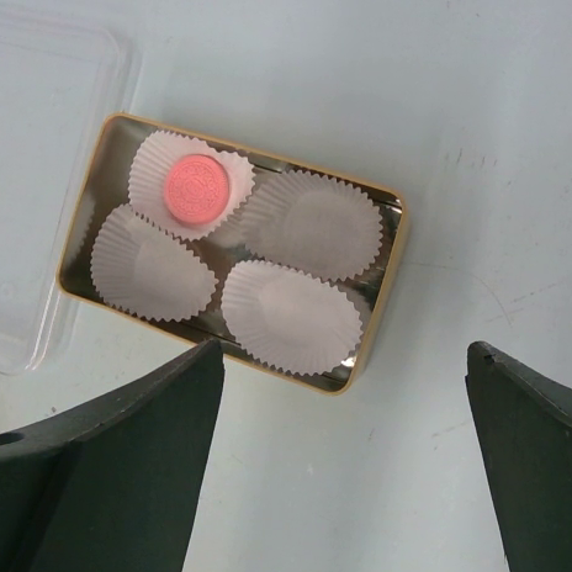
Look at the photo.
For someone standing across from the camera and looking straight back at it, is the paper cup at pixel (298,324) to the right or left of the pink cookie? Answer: Left
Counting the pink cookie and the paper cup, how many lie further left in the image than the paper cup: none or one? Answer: One
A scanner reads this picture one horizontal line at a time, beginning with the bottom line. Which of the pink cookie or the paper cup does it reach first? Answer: The paper cup
